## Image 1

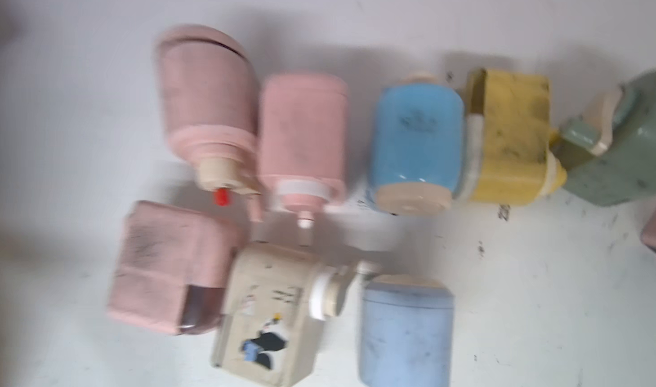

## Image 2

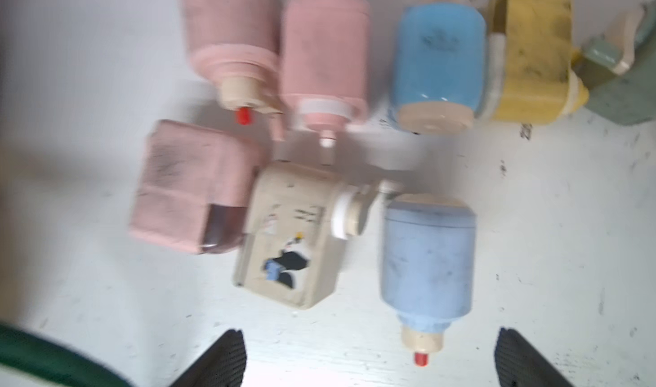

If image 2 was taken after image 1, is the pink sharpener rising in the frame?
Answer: Yes.
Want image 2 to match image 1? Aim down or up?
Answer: Up.
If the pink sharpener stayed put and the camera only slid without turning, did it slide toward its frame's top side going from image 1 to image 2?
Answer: No.
